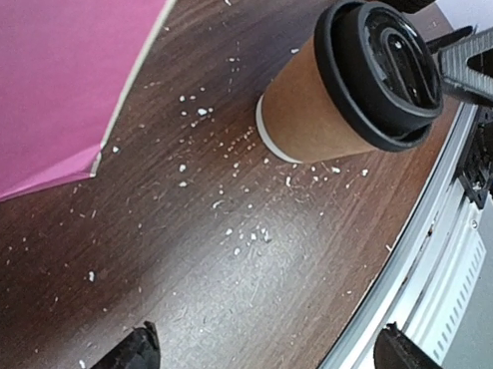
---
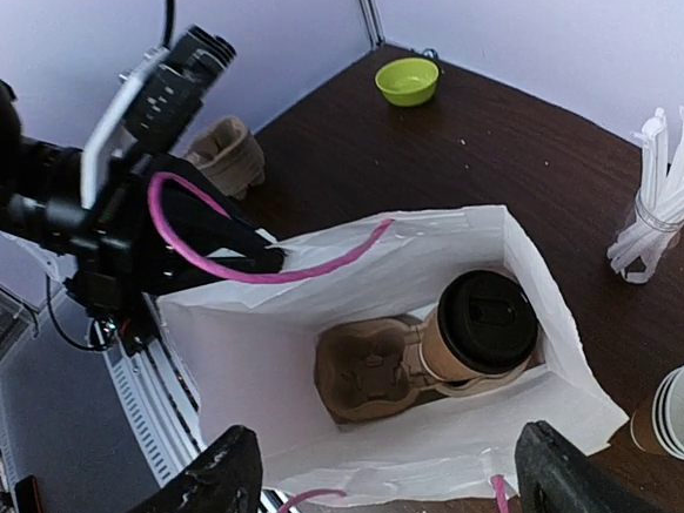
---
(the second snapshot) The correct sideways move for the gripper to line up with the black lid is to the right.
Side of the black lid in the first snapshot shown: right.
